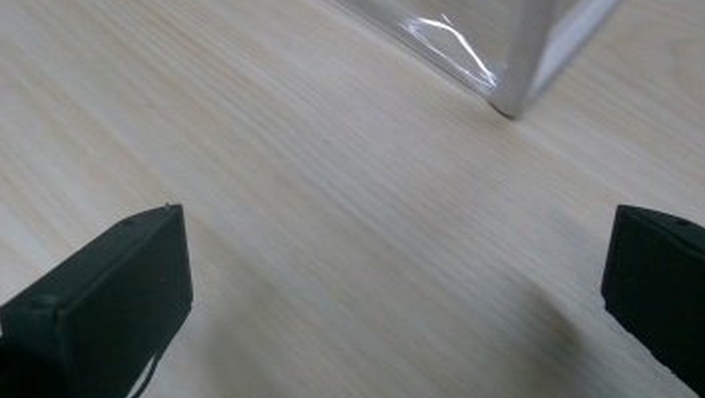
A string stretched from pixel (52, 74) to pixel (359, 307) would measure 5 inches.
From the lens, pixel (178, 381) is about 4 inches away.
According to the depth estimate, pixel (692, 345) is 3 inches from the camera.
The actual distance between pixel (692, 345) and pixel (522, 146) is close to 3 inches.
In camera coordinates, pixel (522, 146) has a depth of 5 inches.
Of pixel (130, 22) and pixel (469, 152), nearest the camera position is pixel (469, 152).
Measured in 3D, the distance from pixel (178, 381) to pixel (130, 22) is 5 inches.
